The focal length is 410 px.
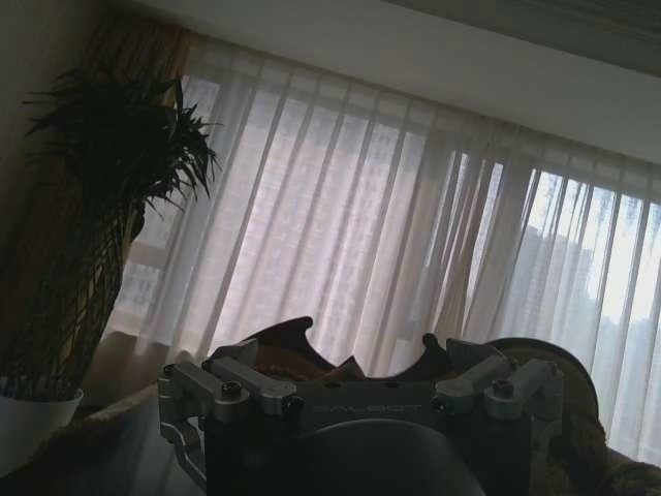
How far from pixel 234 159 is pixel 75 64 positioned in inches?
36.41

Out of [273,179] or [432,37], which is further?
[273,179]

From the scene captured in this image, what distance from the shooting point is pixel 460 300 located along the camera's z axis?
7.822 feet

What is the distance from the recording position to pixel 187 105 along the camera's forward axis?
244.7 cm

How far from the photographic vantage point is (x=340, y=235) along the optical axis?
2.418m

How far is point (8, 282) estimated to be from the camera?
2.139 m

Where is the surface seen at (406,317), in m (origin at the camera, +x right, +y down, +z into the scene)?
(0.429, 0.376, 2.378)

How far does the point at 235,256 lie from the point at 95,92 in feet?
3.612

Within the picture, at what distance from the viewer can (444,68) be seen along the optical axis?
1997mm

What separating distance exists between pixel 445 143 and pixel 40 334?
7.505 ft

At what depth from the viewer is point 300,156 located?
2461mm

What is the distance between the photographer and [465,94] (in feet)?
7.172

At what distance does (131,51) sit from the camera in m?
2.329

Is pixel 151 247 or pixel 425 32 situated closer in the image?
pixel 425 32

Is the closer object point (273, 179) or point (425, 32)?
point (425, 32)

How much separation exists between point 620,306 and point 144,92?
2794 mm

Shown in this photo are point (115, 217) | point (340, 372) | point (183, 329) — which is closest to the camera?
point (340, 372)

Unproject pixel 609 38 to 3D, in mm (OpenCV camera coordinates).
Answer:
(1118, -868, 1632)

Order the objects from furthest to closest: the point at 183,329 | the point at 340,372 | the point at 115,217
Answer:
the point at 183,329, the point at 115,217, the point at 340,372

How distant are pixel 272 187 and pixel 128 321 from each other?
1.140 m

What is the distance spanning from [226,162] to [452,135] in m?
1.392

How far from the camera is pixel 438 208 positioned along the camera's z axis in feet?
8.058

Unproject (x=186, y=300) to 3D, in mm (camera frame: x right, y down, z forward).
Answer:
(-847, 270, 2344)
